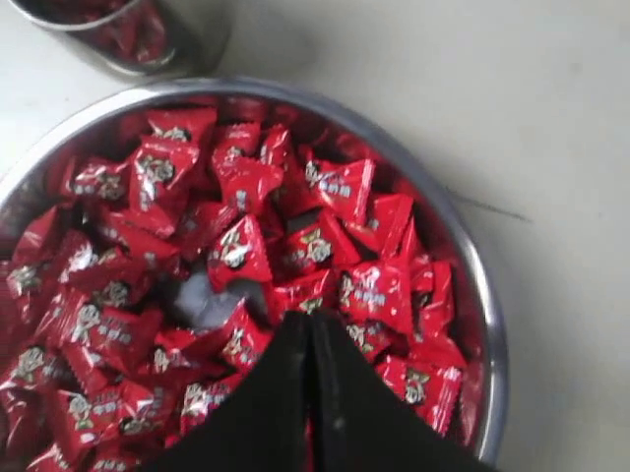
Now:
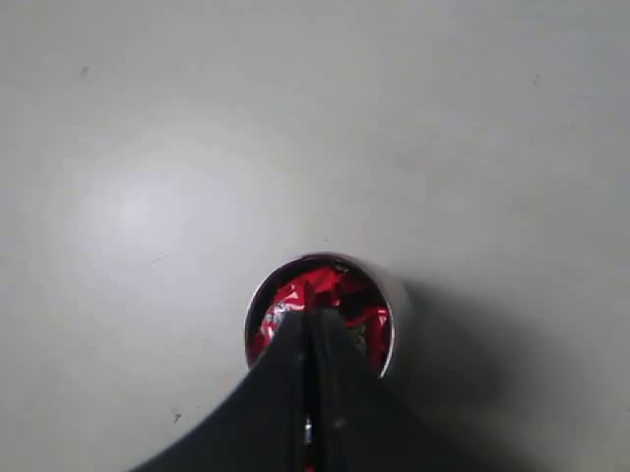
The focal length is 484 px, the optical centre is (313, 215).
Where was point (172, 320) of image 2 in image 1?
out of view
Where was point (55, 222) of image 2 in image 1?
out of view
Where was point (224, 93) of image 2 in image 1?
out of view
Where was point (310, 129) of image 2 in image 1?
out of view
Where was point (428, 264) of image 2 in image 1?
out of view
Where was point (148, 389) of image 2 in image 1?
out of view
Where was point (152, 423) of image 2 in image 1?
out of view
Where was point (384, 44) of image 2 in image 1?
out of view
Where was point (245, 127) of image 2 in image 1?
out of view
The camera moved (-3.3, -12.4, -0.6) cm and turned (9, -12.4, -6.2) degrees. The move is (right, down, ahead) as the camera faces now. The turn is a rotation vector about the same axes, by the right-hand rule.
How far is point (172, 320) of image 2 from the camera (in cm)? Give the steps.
In image 1: out of view, so can't triangulate
Depth: about 31.3 cm
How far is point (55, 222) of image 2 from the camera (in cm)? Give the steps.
In image 1: out of view, so can't triangulate
Depth: about 36.5 cm
